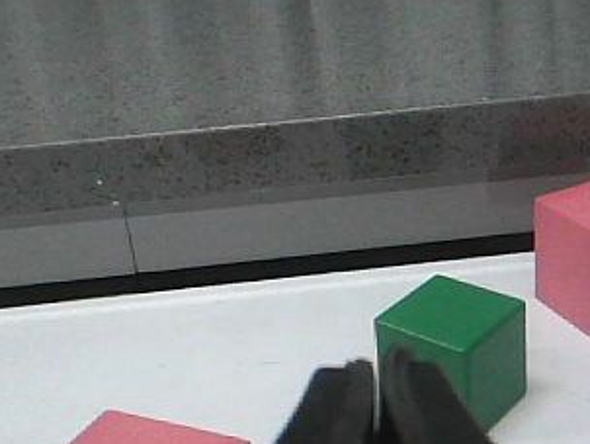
### closer one? the point at 534,272 / the green cube near 452,341
Answer in a sentence.
The green cube near 452,341 is closest.

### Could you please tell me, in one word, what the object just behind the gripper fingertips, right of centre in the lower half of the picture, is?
Cube

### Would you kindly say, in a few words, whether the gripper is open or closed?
It looks closed.

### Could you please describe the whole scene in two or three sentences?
A green block sits on a white surface, with dark gripper fingertips in front of it at the bottom of the view. Two pinkish-red blocks are partly visible, one at the right edge and one at the lower left. Behind the white surface is a dark gap and a grey, speckled structure with a thin dark seam on its front.

